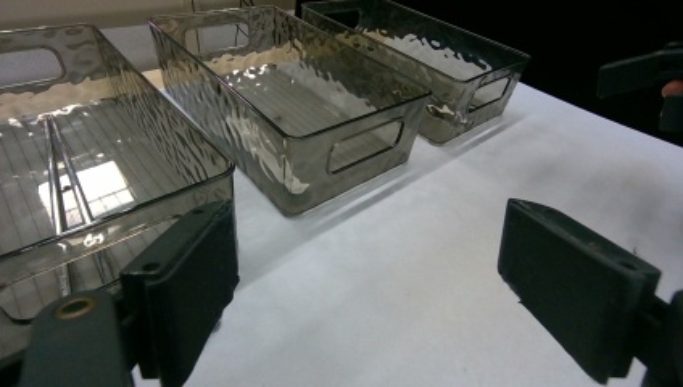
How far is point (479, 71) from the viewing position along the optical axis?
470 millimetres

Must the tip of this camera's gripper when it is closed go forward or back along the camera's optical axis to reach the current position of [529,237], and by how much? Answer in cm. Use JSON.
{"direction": "back", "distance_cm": 3.2}

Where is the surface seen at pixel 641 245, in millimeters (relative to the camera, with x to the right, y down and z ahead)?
(267, 46, 308)

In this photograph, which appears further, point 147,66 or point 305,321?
point 147,66

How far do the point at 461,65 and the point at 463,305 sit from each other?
0.365 m

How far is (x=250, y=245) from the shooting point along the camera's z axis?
25.5 centimetres

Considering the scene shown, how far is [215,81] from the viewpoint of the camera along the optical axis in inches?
11.07

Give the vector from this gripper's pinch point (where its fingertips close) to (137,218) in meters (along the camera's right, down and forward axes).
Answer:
(-0.110, 0.005, 0.057)

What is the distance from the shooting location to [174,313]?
6.6 centimetres

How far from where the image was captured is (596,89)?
0.291 metres

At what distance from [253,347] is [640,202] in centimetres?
40.0

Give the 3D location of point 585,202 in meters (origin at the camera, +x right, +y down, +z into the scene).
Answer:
(0.243, 0.008, 0.345)

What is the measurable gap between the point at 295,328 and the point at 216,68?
1.156 feet

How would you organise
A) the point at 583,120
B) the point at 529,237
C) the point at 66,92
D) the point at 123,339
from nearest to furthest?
the point at 123,339 < the point at 529,237 < the point at 66,92 < the point at 583,120

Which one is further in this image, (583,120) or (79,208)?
(583,120)

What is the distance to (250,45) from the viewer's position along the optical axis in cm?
45.0

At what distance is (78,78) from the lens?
1.113 feet

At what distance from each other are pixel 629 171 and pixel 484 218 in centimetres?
23.1

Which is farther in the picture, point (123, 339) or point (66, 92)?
point (66, 92)

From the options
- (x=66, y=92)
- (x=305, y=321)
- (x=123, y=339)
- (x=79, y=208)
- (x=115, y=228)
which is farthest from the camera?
(x=66, y=92)

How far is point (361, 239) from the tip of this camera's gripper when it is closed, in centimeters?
16.1

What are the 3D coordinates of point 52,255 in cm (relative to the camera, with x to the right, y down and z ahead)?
(-12.7, 2.7, 15.2)

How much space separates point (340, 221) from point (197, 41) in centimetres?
28.8

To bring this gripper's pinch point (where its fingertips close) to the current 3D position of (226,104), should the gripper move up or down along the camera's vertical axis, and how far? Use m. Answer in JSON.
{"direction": "up", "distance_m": 0.080}

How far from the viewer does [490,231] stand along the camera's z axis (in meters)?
0.297

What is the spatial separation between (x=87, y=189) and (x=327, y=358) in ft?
0.739

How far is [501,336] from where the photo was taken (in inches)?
8.88
